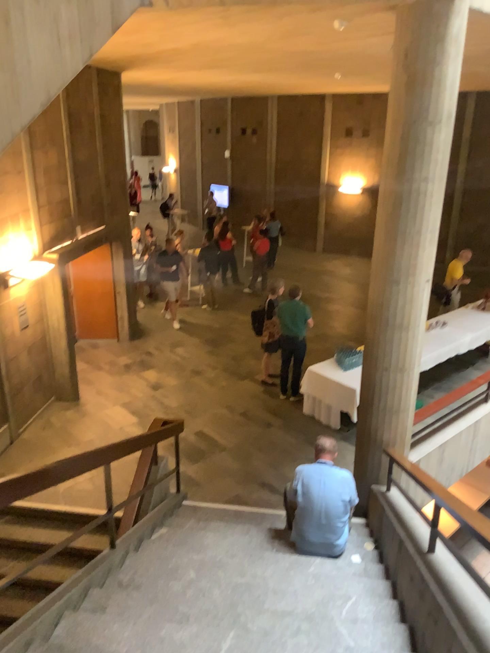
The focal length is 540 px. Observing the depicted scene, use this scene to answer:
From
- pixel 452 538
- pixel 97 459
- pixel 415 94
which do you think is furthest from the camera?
pixel 415 94

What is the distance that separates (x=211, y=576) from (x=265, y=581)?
38 cm

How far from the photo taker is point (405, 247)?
4.60m

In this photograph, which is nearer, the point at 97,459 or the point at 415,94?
the point at 97,459

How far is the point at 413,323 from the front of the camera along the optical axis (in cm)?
481

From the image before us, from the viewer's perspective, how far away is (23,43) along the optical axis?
279 centimetres

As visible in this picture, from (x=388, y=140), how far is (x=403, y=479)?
266 centimetres

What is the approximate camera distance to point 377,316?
4914 mm

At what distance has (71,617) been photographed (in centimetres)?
309

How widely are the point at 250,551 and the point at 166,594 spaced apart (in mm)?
1139

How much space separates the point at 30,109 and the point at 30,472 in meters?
1.95

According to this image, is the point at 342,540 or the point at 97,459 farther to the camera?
the point at 342,540

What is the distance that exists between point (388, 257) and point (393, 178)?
0.67 metres

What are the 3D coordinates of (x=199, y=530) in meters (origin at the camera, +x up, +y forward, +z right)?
(-1.88, 4.81, -0.40)

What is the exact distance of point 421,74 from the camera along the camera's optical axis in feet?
13.8

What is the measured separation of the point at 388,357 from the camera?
16.3ft

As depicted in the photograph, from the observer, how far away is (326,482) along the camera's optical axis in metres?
4.37

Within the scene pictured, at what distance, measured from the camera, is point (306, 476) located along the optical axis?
442cm

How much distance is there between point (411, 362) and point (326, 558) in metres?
1.83

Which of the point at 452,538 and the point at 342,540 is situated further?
the point at 342,540

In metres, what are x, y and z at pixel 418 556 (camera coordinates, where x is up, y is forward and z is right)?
(-1.34, 3.06, 0.98)

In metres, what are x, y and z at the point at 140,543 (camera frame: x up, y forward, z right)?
(-1.83, 4.43, -0.85)

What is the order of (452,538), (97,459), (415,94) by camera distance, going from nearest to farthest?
(452,538) → (97,459) → (415,94)
